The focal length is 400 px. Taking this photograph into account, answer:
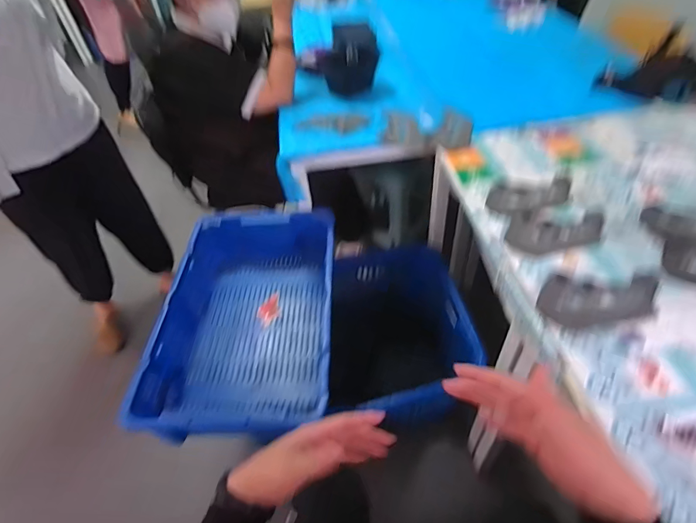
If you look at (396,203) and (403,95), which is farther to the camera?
(396,203)

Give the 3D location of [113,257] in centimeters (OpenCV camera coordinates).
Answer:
(-89.0, -1.7, 150.7)

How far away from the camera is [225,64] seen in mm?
1366

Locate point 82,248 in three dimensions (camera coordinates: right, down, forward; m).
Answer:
(-0.934, -0.044, 1.393)

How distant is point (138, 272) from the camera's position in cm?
160.7

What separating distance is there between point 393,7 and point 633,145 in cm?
167.2

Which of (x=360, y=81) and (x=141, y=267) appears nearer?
(x=360, y=81)

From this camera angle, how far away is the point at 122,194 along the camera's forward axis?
140.5 centimetres

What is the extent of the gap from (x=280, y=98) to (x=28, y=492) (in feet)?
5.812

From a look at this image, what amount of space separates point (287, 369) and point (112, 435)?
1098mm

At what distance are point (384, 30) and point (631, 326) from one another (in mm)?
1818

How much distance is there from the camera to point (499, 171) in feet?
3.144

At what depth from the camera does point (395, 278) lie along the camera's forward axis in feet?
4.565

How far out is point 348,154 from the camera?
1.135 metres

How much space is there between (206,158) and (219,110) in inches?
7.35

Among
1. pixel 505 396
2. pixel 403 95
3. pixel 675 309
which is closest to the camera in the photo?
pixel 505 396

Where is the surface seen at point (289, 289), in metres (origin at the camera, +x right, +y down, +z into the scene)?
(-0.184, 0.090, 1.250)

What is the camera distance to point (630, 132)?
1.029 meters

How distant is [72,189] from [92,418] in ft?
3.232

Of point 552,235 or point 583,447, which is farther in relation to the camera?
point 552,235

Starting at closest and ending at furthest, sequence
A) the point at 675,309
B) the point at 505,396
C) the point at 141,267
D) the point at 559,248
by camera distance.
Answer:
1. the point at 505,396
2. the point at 675,309
3. the point at 559,248
4. the point at 141,267

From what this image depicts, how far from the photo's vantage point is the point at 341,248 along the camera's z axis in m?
1.847

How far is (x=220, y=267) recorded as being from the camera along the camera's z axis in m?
1.259
